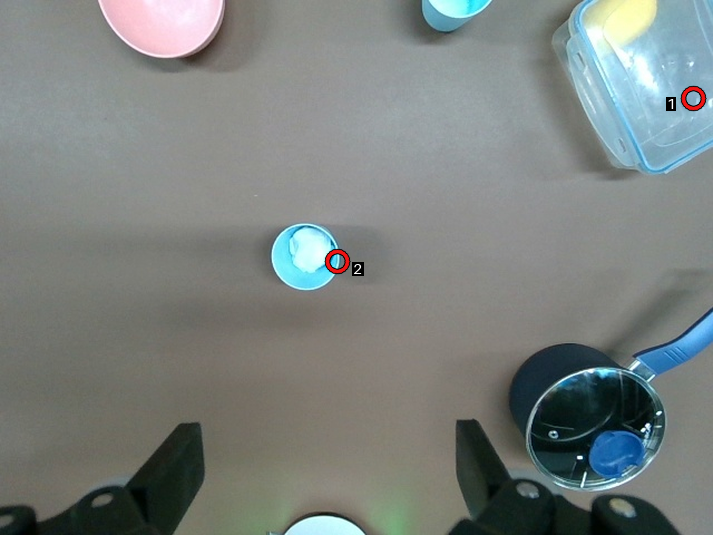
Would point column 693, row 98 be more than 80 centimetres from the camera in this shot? Nope.
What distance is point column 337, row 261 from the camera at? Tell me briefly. The scene depth at point column 337, row 261 is 53.0 centimetres.
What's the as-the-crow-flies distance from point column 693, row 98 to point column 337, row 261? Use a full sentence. distance from point column 693, row 98 to point column 337, row 261 is roughly 43.6 centimetres
